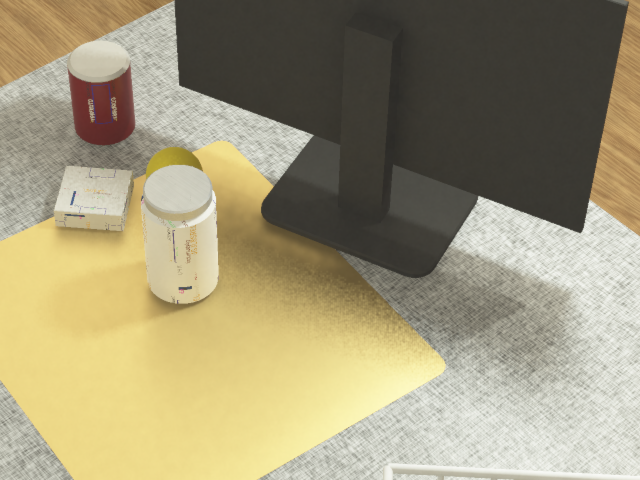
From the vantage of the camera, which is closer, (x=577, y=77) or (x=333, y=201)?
(x=577, y=77)

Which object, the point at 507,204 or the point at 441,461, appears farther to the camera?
the point at 507,204

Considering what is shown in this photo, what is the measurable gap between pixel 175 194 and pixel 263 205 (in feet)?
0.665

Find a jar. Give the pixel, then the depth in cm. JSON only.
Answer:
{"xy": [180, 234], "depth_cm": 171.0}

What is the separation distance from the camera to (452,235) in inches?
73.47

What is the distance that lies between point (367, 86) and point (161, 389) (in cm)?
39.0

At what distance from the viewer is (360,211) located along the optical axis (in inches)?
73.98

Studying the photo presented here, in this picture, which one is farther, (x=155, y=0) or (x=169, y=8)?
(x=155, y=0)

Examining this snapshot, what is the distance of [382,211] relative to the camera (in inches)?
73.53

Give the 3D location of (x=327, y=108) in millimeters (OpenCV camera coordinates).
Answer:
(8, -148, 1831)

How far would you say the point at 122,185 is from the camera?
1.886 m

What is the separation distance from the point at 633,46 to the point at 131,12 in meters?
1.021

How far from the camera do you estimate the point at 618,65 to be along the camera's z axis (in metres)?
3.236

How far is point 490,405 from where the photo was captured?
171.1 centimetres

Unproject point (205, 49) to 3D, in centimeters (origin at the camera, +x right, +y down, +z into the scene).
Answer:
(-13.1, -21.8, 186.2)

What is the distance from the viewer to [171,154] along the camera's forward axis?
1.865 meters

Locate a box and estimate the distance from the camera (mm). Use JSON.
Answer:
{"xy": [94, 198], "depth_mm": 1871}

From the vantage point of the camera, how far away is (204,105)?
6.642 feet

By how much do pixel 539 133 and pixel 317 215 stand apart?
1.001ft
